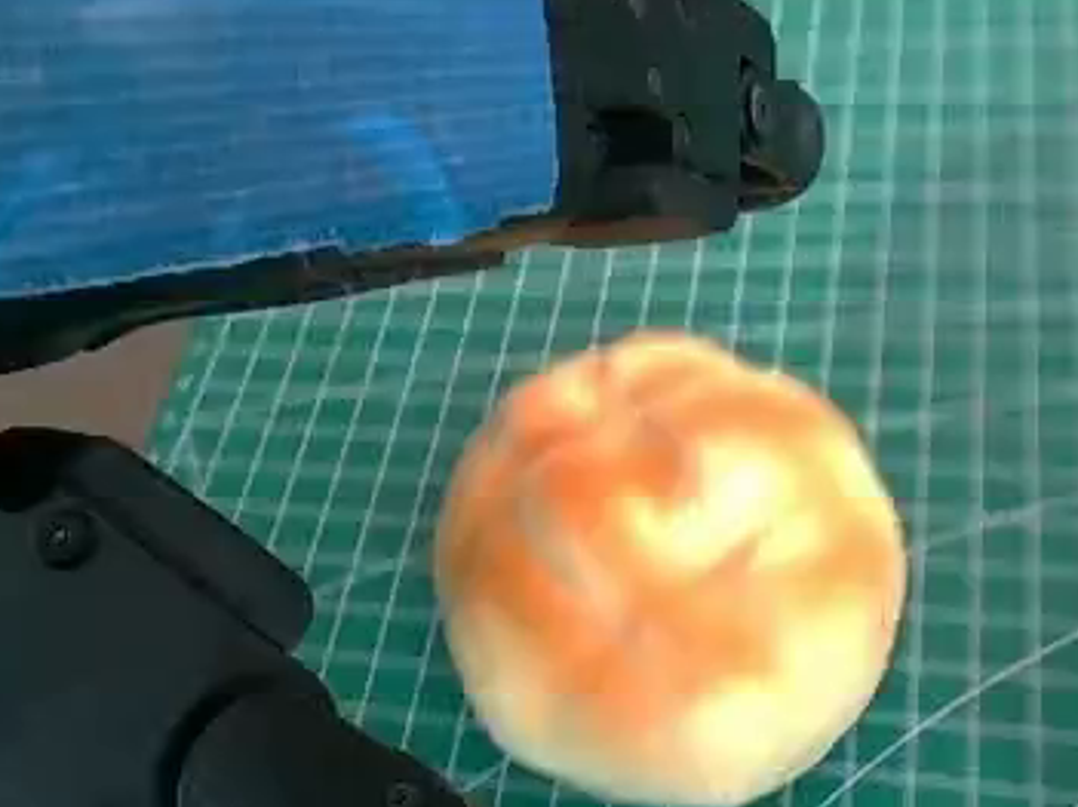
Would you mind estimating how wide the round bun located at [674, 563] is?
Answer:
roughly 7.3 cm
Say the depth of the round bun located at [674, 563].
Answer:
roughly 17.3 cm
